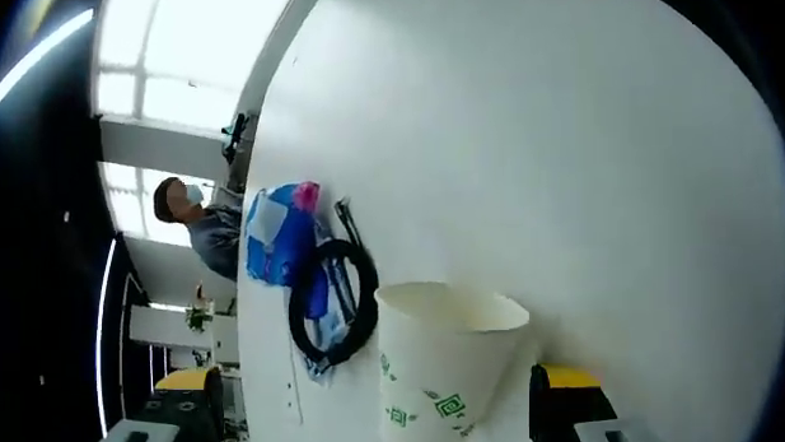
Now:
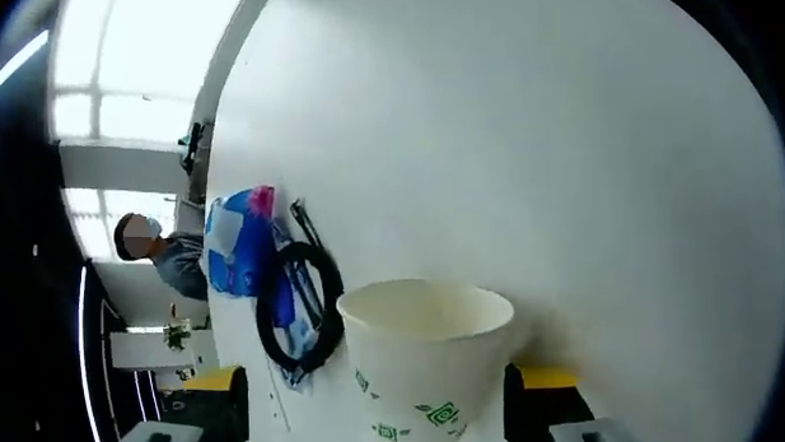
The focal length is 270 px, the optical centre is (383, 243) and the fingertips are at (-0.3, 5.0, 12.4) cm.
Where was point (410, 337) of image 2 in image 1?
[440, 326]
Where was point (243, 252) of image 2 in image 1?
[283, 243]
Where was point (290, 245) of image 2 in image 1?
[331, 241]
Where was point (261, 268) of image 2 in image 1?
[299, 260]
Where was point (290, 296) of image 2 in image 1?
[325, 290]
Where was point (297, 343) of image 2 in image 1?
[325, 336]
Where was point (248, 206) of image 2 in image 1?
[293, 200]
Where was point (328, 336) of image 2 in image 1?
[358, 333]
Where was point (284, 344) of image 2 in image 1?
[312, 335]
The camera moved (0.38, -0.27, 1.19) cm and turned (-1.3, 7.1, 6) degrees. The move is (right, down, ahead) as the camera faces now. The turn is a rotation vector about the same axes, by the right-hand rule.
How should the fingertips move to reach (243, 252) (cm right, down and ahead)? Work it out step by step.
In image 1: (283, 243)
Lens distortion: small
Corrected for the turn = (283, 243) rotated by (1.3, -7.1, -6) degrees = (243, 250)
Disparity in y = 250 - 252 = -2 px, too small to triangulate
Depth ≈ 28.4 cm
Right of the camera ≈ -16.2 cm
Down from the camera ≈ 1.0 cm
Offset = (right, down, depth) - fingertips = (-16.2, 1.0, 28.4) - (-0.3, 5.0, 12.4) = (-15.9, -4.0, 16.0) cm
Is that point where the fingertips would close? no
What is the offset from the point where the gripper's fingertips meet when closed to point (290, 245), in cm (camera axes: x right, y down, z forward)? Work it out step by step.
In image 1: (331, 241)
Lens distortion: small
Corrected for the turn = (331, 241) rotated by (1.3, -7.1, -6) degrees = (295, 242)
Disparity in x = 295 - 290 = 5 px, too small to triangulate
Depth ≈ 26.7 cm
Right of the camera ≈ -9.5 cm
Down from the camera ≈ 0.1 cm
Offset = (right, down, depth) - fingertips = (-9.5, 0.1, 26.7) - (-0.3, 5.0, 12.4) = (-9.2, -4.9, 14.3) cm
Is that point where the fingertips would close? no
